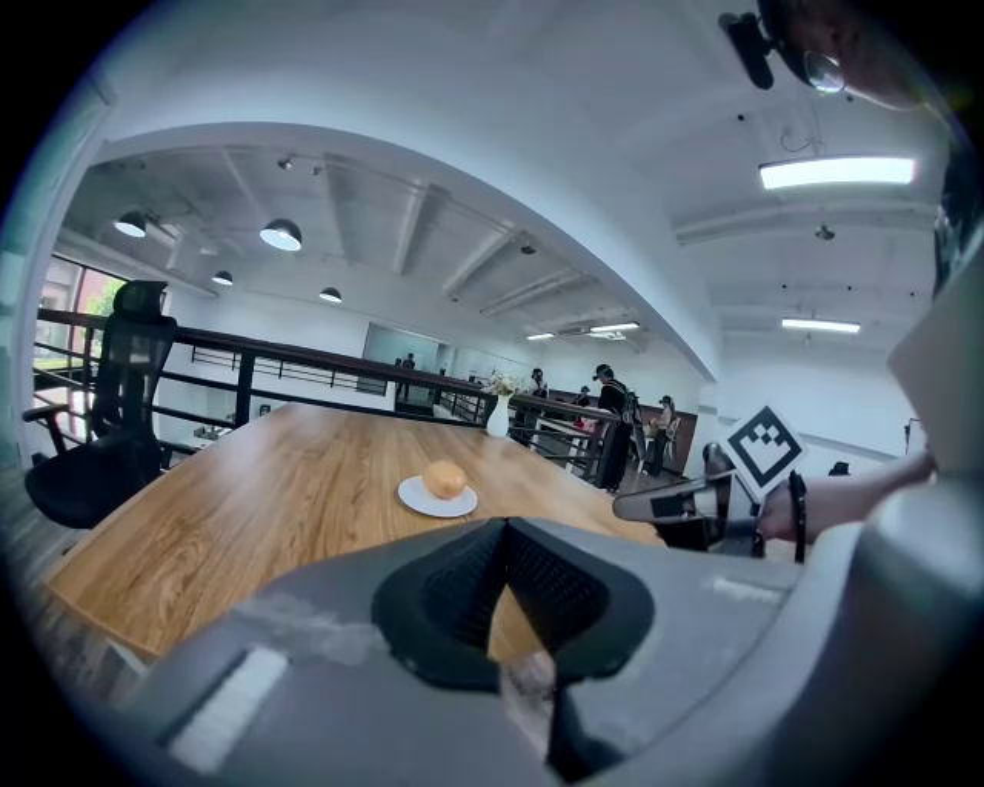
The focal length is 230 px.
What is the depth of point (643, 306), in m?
1.993
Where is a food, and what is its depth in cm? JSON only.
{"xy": [445, 480], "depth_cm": 40.7}
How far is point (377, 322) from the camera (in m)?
5.309
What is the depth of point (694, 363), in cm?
296.5
